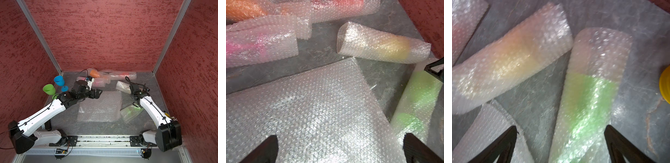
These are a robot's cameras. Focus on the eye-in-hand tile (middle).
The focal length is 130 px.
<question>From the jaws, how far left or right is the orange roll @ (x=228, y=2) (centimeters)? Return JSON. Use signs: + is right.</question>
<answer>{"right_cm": -26}</answer>
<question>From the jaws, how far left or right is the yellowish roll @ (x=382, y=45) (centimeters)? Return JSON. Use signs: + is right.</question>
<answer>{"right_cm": 13}</answer>
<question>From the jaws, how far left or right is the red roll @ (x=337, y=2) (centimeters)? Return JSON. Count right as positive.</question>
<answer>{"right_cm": -1}</answer>
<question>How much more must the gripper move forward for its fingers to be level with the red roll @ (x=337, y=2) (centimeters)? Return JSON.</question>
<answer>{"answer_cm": 40}</answer>
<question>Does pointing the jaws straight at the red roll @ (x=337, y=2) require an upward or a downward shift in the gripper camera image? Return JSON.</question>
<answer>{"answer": "up"}</answer>
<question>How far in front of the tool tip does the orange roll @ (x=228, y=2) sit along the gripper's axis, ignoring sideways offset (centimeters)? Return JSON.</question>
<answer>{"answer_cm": 27}</answer>
